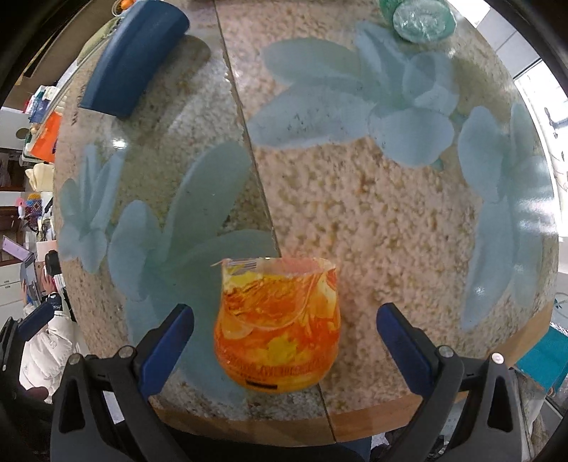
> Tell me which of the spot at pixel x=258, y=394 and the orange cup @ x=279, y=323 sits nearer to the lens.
The orange cup @ x=279, y=323.
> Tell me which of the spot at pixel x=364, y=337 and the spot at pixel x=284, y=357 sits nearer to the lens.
The spot at pixel x=284, y=357.
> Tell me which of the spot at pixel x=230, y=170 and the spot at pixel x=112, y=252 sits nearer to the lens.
The spot at pixel x=230, y=170.
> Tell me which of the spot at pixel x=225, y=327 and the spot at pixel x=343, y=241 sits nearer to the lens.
The spot at pixel x=225, y=327.
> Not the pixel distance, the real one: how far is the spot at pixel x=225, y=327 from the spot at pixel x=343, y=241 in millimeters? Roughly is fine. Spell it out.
Eighty-six millimetres.
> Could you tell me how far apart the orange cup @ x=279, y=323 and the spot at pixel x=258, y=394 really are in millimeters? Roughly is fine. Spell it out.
One hundred twenty-eight millimetres.
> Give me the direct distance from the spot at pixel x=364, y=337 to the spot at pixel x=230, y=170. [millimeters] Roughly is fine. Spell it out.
One hundred forty-eight millimetres.
